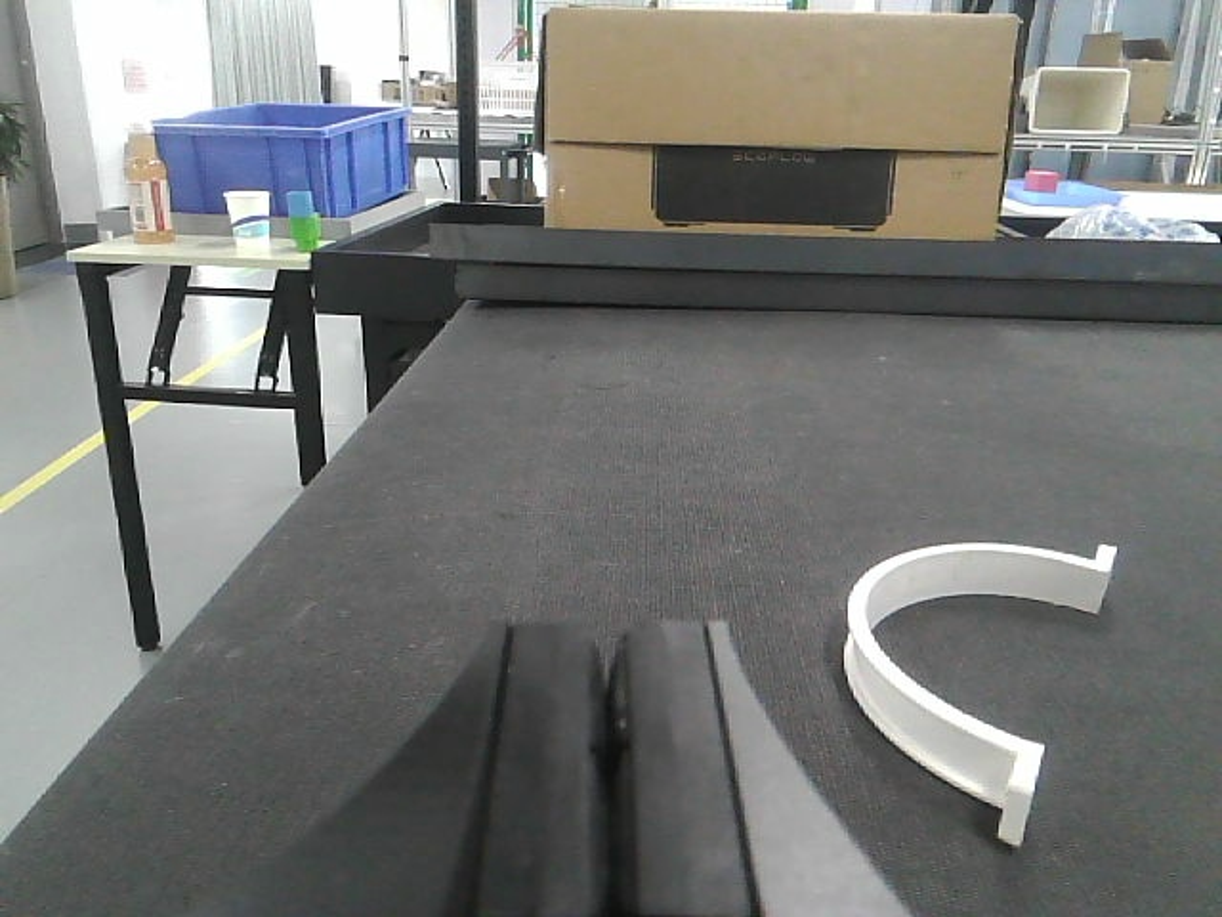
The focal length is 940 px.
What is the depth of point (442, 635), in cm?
40.3
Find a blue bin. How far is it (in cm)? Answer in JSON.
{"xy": [337, 151], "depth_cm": 150.7}
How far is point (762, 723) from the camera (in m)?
0.092
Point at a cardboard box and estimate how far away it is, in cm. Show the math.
Position in the image: (694, 119)
Endpoints: (545, 119), (1007, 127)
Apparent size = √((1007 - 545)² + (127 - 119)²) = 462 px
Physical size ≈ 45.2 cm
Depth = focal length × physical size / apparent size = 940 × 45.2 / 462 = 92.0 cm
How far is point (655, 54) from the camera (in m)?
0.915
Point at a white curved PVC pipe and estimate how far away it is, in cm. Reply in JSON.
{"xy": [969, 753], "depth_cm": 31.8}
